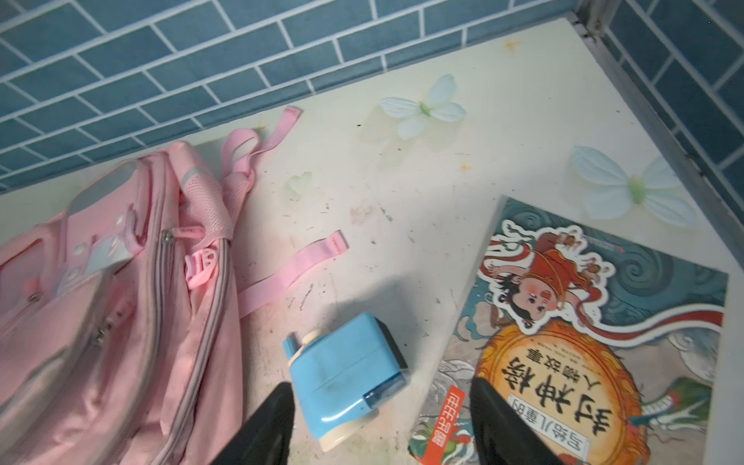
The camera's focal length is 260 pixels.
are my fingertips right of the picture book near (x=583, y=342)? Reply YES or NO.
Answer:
NO
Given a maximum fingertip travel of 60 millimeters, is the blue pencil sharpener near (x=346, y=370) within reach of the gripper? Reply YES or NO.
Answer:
NO
